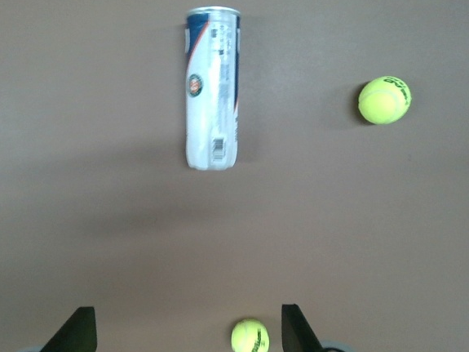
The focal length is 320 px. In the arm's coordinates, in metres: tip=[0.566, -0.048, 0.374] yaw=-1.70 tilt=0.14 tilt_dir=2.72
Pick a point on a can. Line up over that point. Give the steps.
Can: pixel (212, 48)
Going straight down, the gripper lands at: (209, 175)
Offset right in the image ≈ 0.007 m
Offset up in the image ≈ 0.182 m
Image right, in the arm's axes = (cos(yaw), sin(yaw)) = (cos(-1.70), sin(-1.70)) = (-0.129, -0.992)
Image up, in the arm's axes = (-sin(yaw), cos(yaw)) = (0.992, -0.129)
Move = offset right · image right + offset up · image up = 0.007 · (-0.129, -0.992) + 0.182 · (0.992, -0.129) = (0.180, -0.030) m
New position = tip + move = (0.566, -0.048) + (0.180, -0.030) = (0.746, -0.078) m
Distance to move = √(0.180² + (-0.030)²) = 0.182 m
Lined up already (within 0.02 m)? 0.182 ≥ 0.02, so no
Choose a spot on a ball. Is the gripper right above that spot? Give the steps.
Ball: pixel (384, 99)
Going straight down, the gripper lands at: (209, 175)
Offset right in the image ≈ 0.243 m
Offset up in the image ≈ 0.117 m
Image right, in the arm's axes = (cos(yaw), sin(yaw)) = (cos(-1.70), sin(-1.70)) = (-0.129, -0.992)
Image up, in the arm's axes = (-sin(yaw), cos(yaw)) = (0.992, -0.129)
Move = offset right · image right + offset up · image up = 0.243 · (-0.129, -0.992) + 0.117 · (0.992, -0.129) = (0.085, -0.256) m
New position = tip + move = (0.566, -0.048) + (0.085, -0.256) = (0.651, -0.304) m
Distance to move = √(0.085² + (-0.256)²) = 0.270 m
Lined up (within 0.02 m)? 0.270 ≥ 0.02, so no
